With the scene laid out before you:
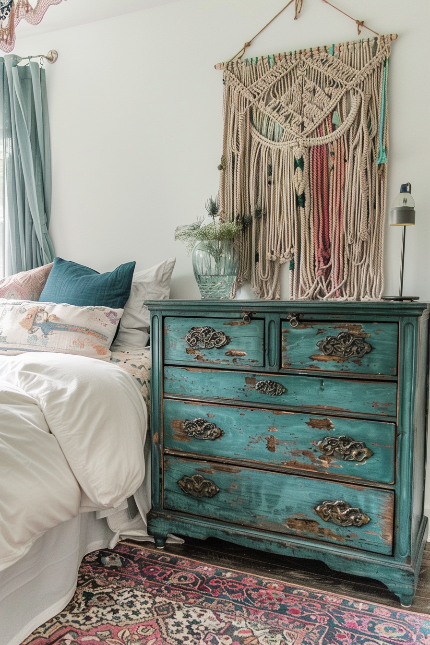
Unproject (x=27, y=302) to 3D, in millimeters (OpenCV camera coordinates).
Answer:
(-809, -88, 2105)

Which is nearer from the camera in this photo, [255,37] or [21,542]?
[21,542]

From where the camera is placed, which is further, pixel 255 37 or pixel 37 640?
pixel 255 37

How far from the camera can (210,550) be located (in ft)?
5.95

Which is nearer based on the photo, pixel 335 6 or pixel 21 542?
pixel 21 542

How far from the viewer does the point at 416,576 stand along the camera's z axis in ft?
4.88

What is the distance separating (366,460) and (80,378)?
0.94 m

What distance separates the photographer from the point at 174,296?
7.95 feet

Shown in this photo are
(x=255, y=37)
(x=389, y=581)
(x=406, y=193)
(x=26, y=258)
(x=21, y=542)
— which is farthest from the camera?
(x=26, y=258)

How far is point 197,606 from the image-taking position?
1470 millimetres

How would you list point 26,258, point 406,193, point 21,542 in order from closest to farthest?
point 21,542 → point 406,193 → point 26,258

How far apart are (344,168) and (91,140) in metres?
1.37

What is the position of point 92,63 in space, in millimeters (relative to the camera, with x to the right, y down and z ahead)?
(-647, -1365, 2570)

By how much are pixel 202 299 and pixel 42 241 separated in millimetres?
1246

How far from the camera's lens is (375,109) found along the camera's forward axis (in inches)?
77.3

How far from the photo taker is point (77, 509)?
148 cm

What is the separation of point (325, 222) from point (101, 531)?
1509mm

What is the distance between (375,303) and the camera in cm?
144

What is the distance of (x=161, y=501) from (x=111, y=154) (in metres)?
1.74

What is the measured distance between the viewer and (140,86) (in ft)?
8.04

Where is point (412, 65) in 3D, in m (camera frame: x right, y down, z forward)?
(0.78, -1.01, 1.92)

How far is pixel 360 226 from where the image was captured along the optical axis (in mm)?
1987

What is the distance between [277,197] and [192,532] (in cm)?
140
